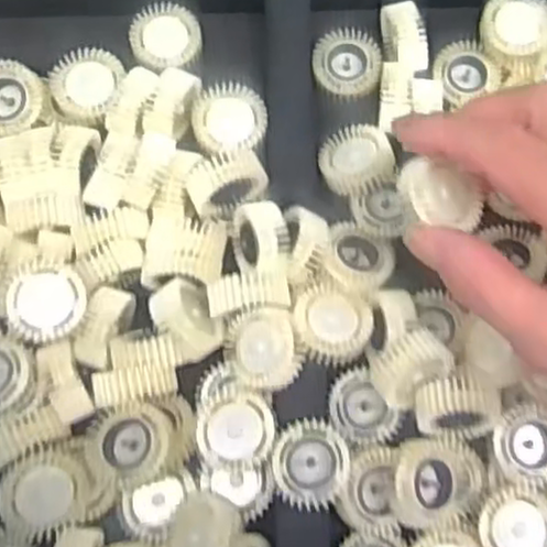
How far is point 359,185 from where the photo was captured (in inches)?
13.67

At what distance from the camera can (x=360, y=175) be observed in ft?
1.14

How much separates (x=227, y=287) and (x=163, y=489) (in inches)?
3.30

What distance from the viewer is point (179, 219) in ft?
1.13

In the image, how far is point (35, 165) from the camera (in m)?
0.34

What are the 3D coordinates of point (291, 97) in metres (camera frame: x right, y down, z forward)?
(0.008, -0.078, 0.348)

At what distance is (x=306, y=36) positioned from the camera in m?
0.35

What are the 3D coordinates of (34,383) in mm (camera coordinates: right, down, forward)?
(-93, 42, 332)

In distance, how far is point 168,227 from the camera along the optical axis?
1.127 ft

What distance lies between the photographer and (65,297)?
31.8 cm

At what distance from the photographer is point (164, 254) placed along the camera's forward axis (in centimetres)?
34.1

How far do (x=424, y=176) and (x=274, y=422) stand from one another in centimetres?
10.9

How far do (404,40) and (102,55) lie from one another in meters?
0.13

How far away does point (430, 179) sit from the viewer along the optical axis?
0.28 m

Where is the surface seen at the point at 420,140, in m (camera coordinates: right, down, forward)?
(0.050, -0.045, 0.267)

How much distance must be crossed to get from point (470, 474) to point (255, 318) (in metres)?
0.11
